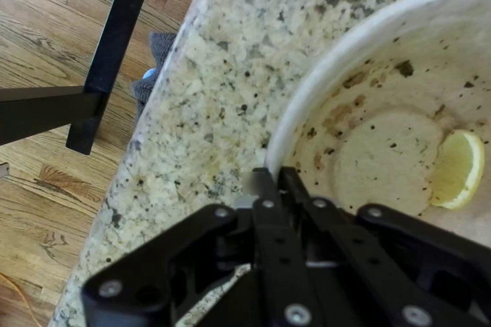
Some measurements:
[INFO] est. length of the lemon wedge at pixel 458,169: 0.05 m.
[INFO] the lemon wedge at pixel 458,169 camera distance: 0.21 m.
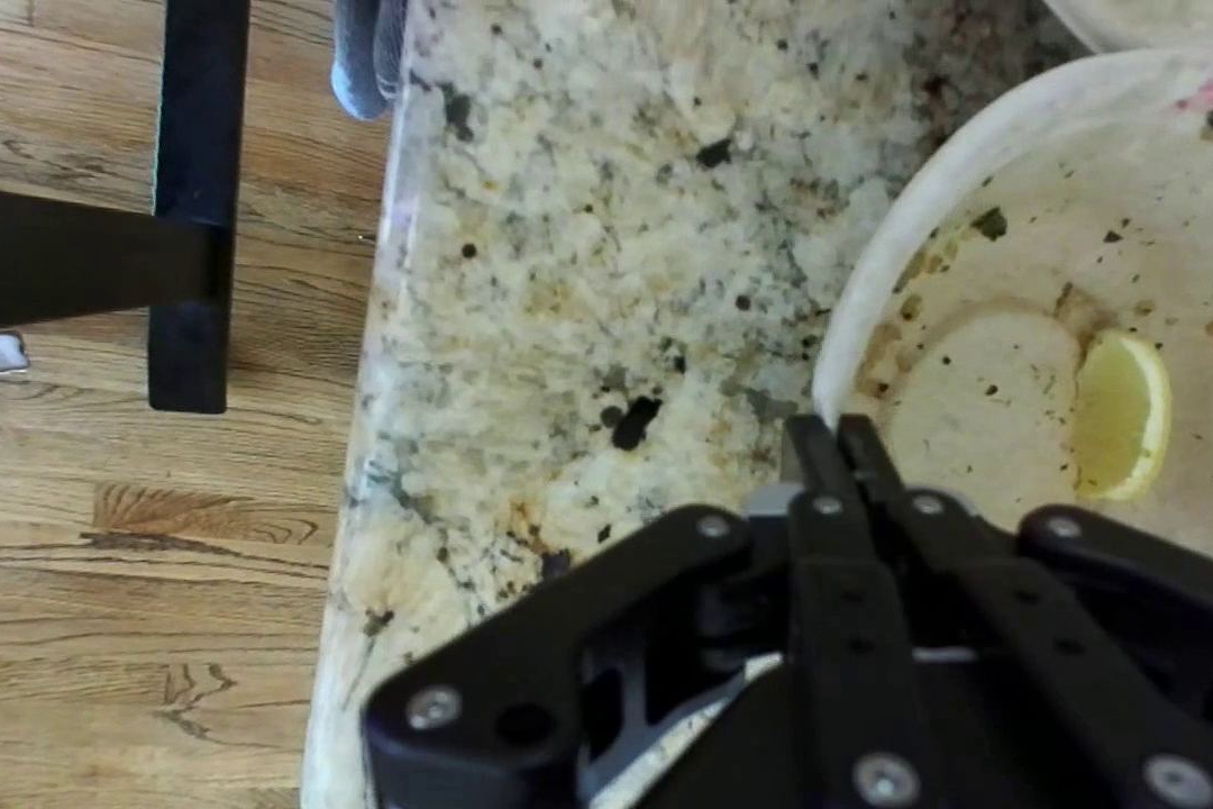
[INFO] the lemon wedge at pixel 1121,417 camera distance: 0.24 m.
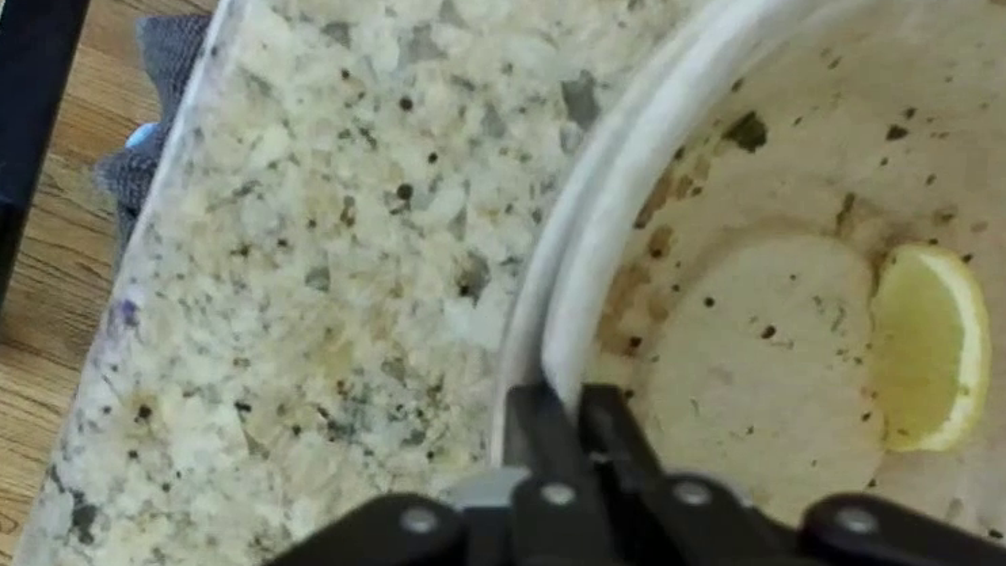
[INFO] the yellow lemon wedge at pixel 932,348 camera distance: 0.23 m.
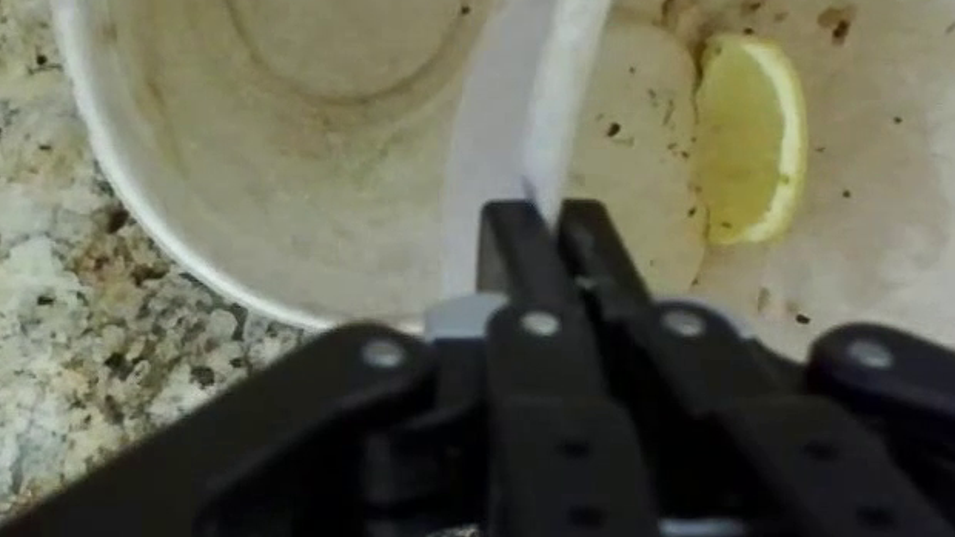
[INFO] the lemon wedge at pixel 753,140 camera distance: 0.24 m.
